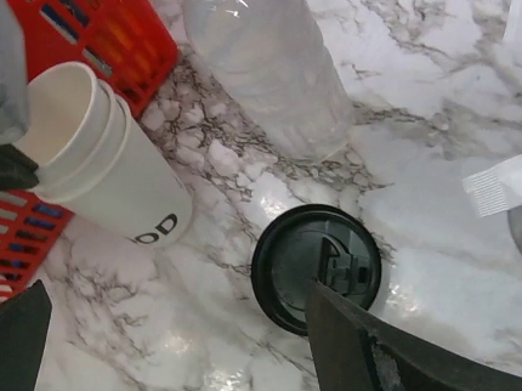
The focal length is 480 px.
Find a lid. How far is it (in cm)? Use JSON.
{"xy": [315, 243], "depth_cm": 34.8}
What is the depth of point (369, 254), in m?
0.323
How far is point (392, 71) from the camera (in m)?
0.363
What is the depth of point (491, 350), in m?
0.293
